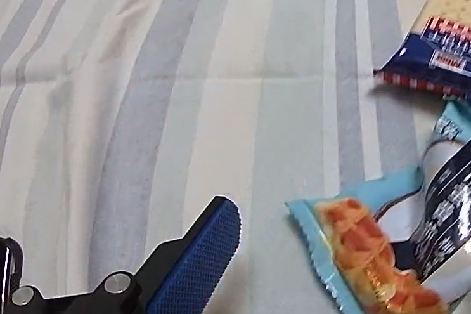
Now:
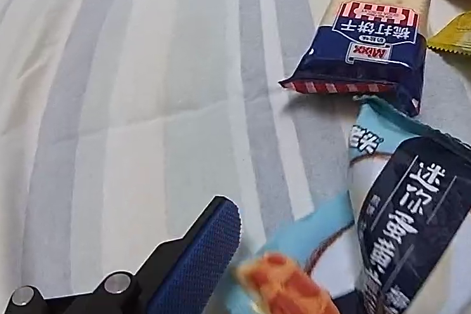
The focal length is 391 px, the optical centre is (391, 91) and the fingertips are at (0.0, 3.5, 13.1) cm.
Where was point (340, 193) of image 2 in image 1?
[408, 167]
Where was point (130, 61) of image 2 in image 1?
[232, 24]
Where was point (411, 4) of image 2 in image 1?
out of view
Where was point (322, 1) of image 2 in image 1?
[411, 11]
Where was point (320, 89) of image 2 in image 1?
[404, 83]
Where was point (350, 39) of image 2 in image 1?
[434, 48]
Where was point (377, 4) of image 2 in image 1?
[458, 24]
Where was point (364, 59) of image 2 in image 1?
[443, 67]
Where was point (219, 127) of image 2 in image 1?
[312, 97]
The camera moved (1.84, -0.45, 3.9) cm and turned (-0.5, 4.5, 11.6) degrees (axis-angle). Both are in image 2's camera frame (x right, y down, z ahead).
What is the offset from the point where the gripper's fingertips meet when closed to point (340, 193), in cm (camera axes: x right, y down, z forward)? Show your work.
Same point in image 1: (408, 167)
Lens distortion: small
Corrected for the turn = (408, 167) rotated by (0.5, -4.5, -11.6) degrees = (392, 161)
Parallax in x = 392 − 340 = 52 px
Pixels from centre = 392 − 391 = 1 px
Depth = (focal length × move right − pixels from centre × move ahead) ÷ parallax = (391 × 1.84 − 1 × 3.9) ÷ 52 = (719.44 − 3.9) ÷ 52 = 715.54 ÷ 52 = 13.8 cm
Right of the camera = (x − centre x) × depth ÷ focal length = (340 − 391) × 13.8 ÷ 391 = -1.8 cm
Down from the camera = (y − centre y) × depth ÷ focal length = (193 − 91) × 13.8 ÷ 391 = 3.6 cm
Offset = (right, down, depth) − fingertips = (-1.8, 3.6, 13.8) − (0.0, 3.5, 13.1) = (-1.8, 0.1, 0.7) cm
Between the fingers? maybe
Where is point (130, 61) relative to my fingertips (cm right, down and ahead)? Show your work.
Same point in image 1: (232, 24)
Lens distortion: too large to triangulate
Depth ≈ 17.2 cm
Right of the camera ≈ -13.7 cm
Down from the camera ≈ -1.6 cm
Offset = (right, down, depth) − fingertips = (-13.7, -1.6, 17.2) − (0.0, 3.5, 13.1) = (-13.7, -5.1, 4.1) cm
Between the fingers? no
